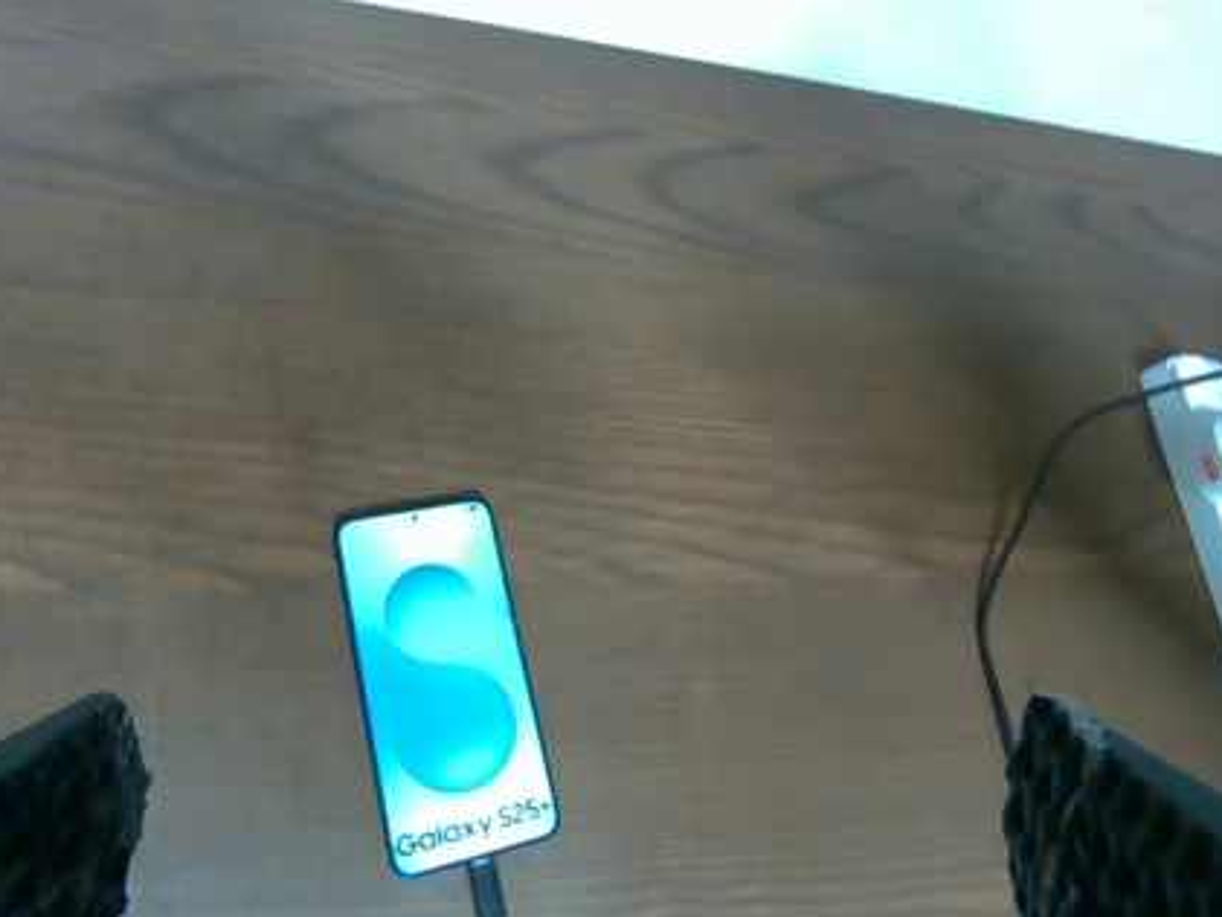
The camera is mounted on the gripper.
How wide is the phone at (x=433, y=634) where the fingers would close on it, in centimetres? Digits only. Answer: 7.3
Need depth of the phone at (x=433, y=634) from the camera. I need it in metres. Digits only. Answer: 0.432
